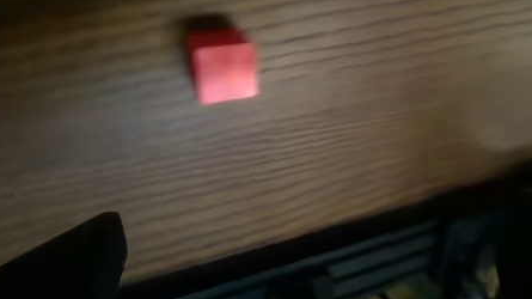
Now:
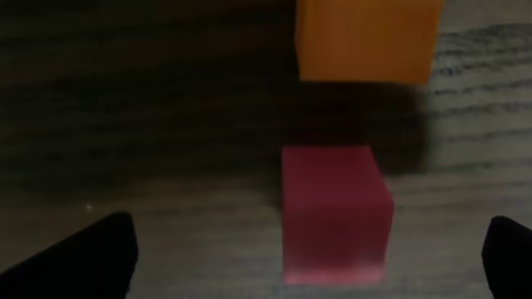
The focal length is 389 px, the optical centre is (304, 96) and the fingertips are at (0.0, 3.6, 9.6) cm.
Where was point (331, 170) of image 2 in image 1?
[219, 36]
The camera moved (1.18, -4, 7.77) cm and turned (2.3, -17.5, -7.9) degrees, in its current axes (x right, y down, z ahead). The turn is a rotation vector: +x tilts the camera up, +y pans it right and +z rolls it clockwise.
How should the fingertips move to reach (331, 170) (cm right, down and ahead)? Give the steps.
Match in image 1: (219, 36)
Lens distortion: small
With the camera's turn undone = (219, 36) rotated by (-2.3, 17.5, 7.9) degrees = (347, 50)
Shift in y = 50 - 170 = -120 px
Pixels from centre = 50 - 96 = -46 px
Depth = (focal length * move down - pixels from centre * move ahead) / shift = (389 * (-4) - (-46) * 7.77) / (-120) = (-1556 - (-357.42)) / (-120) = -1198.58 / (-120) = 10.0 cm
Right of the camera = (x - centre x) * depth / focal length = (331 - 304) * 10.0 / 389 = 0.7 cm
Down from the camera = (y - centre y) * depth / focal length = (170 - 96) * 10.0 / 389 = 1.9 cm
Offset = (right, down, depth) - fingertips = (0.7, 1.9, 10.0) - (0.0, 3.6, 9.6) = (0.7, -1.7, 0.4) cm
Between the fingers? maybe
